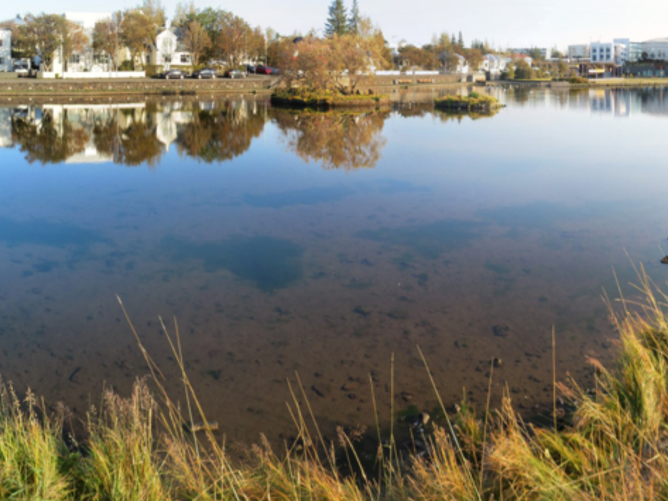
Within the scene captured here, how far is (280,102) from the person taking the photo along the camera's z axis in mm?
46516

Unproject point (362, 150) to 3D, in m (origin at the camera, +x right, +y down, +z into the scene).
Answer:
(0.79, -3.06, 22.76)

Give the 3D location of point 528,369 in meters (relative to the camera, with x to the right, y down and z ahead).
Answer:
(1.70, 1.05, 6.76)

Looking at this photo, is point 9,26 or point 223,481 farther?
point 9,26

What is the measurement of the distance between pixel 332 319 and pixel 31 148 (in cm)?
1755

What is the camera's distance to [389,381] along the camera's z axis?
21.1 feet

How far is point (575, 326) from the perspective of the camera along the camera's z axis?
308 inches

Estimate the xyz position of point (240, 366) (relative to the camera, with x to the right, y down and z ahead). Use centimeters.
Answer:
(-86, 105, 661)

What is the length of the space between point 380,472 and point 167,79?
54.4 meters

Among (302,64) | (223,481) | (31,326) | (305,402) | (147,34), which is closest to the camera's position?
(223,481)

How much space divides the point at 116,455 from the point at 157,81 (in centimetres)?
5284

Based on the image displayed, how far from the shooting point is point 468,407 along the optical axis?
554 cm

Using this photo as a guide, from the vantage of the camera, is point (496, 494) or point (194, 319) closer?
point (496, 494)

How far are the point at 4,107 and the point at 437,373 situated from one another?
129 ft

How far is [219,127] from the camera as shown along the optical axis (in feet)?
95.5

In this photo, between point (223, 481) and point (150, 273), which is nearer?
point (223, 481)

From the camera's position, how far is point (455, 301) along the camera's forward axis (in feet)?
28.4

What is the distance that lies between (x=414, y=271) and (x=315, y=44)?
40.5 meters

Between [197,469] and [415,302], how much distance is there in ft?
16.5

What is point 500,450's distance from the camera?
13.1 feet

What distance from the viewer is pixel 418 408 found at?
19.6 ft

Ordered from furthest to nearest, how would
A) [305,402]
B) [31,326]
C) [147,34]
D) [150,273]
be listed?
[147,34] → [150,273] → [31,326] → [305,402]

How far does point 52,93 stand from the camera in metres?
48.5
